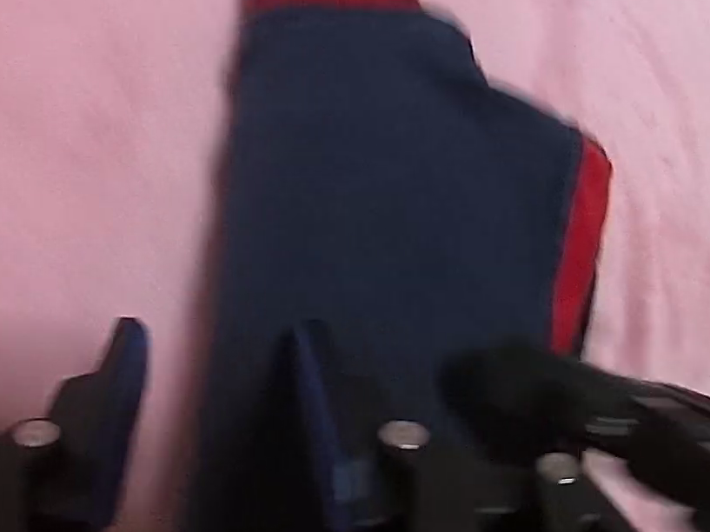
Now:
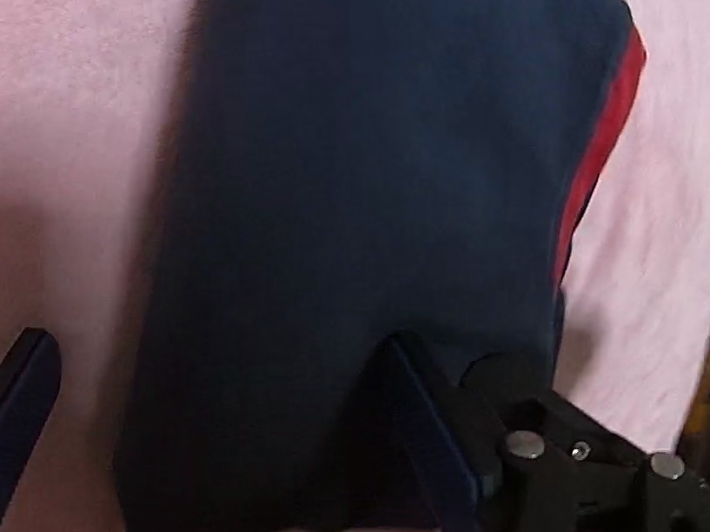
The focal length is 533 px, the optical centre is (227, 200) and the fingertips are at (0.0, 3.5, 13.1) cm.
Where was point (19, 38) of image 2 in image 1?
[105, 265]
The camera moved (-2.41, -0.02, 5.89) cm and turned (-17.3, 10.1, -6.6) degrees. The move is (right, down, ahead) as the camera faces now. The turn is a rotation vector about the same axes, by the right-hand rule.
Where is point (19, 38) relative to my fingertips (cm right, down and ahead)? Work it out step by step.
Same point in image 1: (105, 265)
Lens distortion: too large to triangulate
Depth ≈ 12.2 cm
Right of the camera ≈ -5.2 cm
Down from the camera ≈ -4.0 cm
From the fingertips = (right, down, depth) - fingertips = (-5.2, -4.0, 12.2) - (0.0, 3.5, 13.1) = (-5.2, -7.5, -0.9) cm
Between the fingers? no
